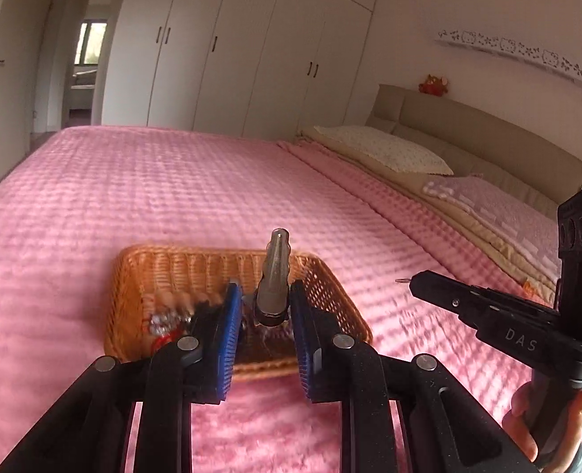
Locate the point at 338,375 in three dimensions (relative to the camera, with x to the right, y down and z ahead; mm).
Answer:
(16, 44, 78)

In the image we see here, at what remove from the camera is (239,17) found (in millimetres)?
1507

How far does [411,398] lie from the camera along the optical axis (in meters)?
0.067

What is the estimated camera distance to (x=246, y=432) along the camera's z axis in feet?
0.707

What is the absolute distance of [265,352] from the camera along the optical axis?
11.74 inches

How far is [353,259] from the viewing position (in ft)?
1.883

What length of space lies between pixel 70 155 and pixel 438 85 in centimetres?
206.4

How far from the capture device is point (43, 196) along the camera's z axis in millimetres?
403

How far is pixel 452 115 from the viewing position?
134.1cm

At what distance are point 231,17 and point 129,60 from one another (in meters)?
0.797

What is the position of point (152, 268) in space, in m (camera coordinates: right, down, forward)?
(-0.181, 0.043, 0.325)

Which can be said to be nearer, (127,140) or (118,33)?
(127,140)

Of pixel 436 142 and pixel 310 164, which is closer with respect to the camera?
pixel 310 164

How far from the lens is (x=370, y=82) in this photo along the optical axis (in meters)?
2.095

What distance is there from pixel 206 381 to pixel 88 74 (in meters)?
4.586

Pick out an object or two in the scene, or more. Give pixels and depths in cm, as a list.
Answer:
- metal hair clip (274,272): 13.5 cm
- pink bedspread (178,187): 62.3 cm
- wicker basket (178,267): 34.1 cm
- headboard (489,129): 114.8 cm

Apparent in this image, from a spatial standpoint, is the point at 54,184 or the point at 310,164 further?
the point at 310,164

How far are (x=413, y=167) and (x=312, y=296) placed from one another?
3.103 feet
